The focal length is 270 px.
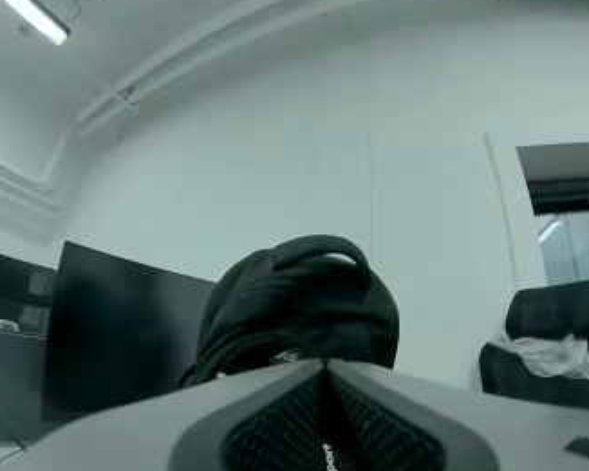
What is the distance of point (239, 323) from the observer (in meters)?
0.30

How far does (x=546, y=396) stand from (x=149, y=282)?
1.05m

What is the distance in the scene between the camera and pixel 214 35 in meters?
1.57

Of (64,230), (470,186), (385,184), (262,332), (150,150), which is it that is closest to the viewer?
(262,332)

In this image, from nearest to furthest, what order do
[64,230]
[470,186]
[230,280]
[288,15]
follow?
[230,280] < [470,186] < [288,15] < [64,230]

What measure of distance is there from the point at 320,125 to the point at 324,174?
306 millimetres

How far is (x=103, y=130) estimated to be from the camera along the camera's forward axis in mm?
2649

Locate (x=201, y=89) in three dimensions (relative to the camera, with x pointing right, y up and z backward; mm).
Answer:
(-790, 1216, -2069)

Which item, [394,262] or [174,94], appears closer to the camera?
[394,262]

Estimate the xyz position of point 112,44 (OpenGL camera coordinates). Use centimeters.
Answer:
(-174.1, 178.2, -200.9)

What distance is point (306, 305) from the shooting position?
344mm

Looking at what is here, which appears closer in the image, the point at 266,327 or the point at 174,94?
the point at 266,327

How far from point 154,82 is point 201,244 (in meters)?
1.50

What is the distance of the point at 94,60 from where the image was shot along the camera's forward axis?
212.3 centimetres

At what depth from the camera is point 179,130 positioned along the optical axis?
197.8 centimetres

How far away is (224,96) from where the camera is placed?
72.94 inches

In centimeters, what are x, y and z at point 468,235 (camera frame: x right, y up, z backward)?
(60.7, -0.2, -84.3)

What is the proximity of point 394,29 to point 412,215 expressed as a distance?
1240 millimetres

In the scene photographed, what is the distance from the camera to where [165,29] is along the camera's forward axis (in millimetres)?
1940

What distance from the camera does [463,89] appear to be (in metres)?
1.02

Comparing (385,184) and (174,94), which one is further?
(174,94)

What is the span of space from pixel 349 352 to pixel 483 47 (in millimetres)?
1594

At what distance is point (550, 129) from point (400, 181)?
66.0 centimetres
